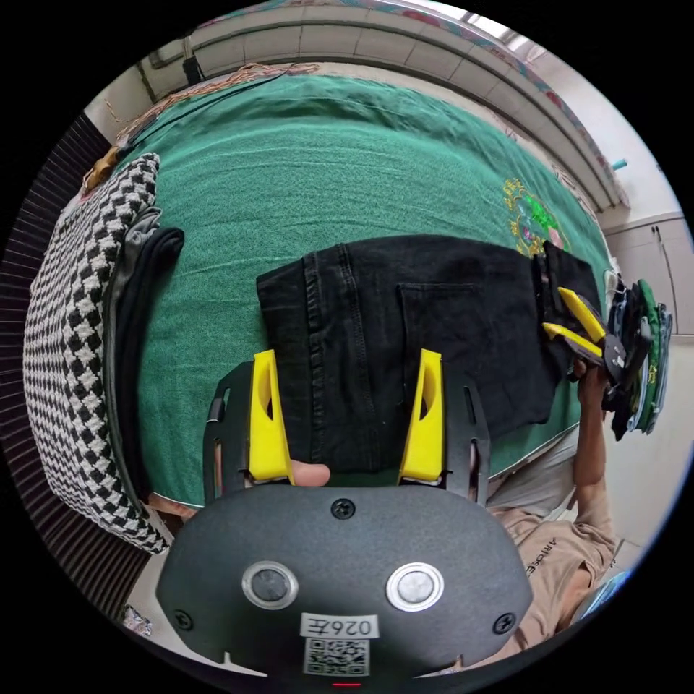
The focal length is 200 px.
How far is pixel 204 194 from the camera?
225mm

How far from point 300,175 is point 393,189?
0.157 metres

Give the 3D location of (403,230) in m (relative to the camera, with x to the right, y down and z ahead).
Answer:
(0.083, -0.190, 0.278)

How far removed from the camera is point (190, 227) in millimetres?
227

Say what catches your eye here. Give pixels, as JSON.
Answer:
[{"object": "black denim pants", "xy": [405, 324]}, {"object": "black-and-white houndstooth cloth", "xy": [79, 340]}, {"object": "green embroidered bedspread", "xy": [324, 159]}]

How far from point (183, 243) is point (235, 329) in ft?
0.579

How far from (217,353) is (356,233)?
0.259m

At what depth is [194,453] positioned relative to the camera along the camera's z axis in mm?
238

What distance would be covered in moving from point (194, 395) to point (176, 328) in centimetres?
10.2

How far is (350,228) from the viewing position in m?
0.266

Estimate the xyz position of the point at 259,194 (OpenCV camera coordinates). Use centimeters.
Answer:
(-14.2, -24.7, 24.1)

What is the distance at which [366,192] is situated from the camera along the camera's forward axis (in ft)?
0.874

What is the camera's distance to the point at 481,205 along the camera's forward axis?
12.00 inches

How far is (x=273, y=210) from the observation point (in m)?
0.247

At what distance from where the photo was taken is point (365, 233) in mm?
268
